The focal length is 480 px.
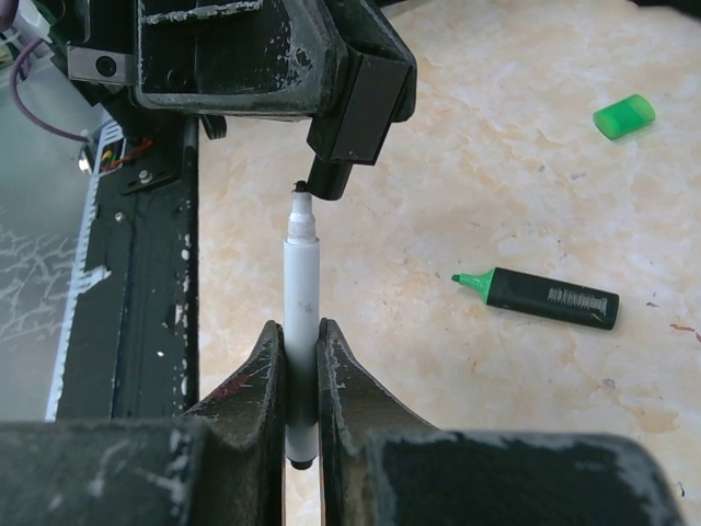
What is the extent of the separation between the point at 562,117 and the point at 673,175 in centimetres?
9.2

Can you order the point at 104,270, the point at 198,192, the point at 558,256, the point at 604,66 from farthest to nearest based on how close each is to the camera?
the point at 198,192 > the point at 104,270 > the point at 604,66 > the point at 558,256

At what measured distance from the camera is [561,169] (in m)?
0.36

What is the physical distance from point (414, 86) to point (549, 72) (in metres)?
0.38

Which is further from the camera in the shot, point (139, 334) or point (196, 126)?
point (196, 126)

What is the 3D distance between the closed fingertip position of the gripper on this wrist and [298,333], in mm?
28

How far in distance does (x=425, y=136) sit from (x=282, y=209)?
0.14 metres

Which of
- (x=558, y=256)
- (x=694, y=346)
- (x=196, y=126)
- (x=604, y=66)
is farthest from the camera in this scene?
(x=196, y=126)

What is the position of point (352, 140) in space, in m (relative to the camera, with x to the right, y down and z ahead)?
(0.000, -0.025, 0.099)

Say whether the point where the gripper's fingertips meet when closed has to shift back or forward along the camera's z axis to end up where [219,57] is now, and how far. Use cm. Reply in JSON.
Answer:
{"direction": "back", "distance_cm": 1.8}

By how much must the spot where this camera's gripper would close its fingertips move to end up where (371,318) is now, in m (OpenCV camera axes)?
(0.028, 0.018, 0.193)

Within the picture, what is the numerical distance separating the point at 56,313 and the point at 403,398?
0.33m

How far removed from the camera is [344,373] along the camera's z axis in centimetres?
10.0

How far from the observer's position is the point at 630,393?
0.27m

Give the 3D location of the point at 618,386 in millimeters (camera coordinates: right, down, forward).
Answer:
(152, 70, 278)

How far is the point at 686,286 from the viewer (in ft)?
0.97

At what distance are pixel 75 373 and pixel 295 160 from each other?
268mm

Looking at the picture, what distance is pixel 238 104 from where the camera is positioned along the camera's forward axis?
4.51 inches

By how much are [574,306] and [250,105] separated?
0.823 feet

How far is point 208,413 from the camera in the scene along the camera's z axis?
0.253 ft

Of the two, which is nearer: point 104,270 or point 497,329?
point 497,329

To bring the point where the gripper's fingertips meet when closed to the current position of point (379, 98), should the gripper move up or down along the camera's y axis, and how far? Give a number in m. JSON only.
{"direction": "up", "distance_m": 0.054}

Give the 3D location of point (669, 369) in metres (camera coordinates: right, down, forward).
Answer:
(0.179, 0.060, 0.276)

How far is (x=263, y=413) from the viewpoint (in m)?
0.08

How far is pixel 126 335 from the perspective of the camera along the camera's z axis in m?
0.39

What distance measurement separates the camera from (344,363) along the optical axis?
4.18 inches

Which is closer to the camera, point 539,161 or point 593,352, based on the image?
point 593,352
